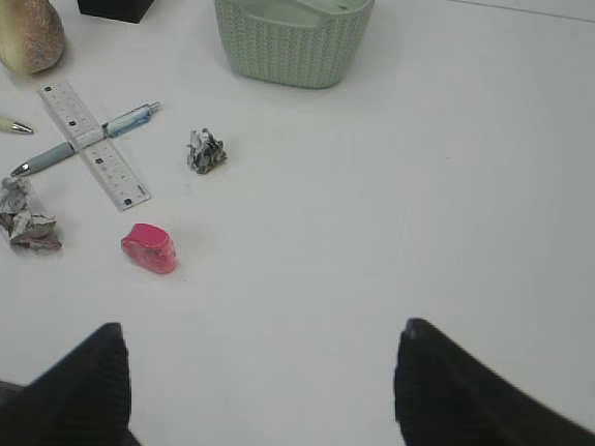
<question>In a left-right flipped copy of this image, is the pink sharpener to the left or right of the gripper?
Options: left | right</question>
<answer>right</answer>
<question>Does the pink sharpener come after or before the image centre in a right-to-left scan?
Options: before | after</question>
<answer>after</answer>
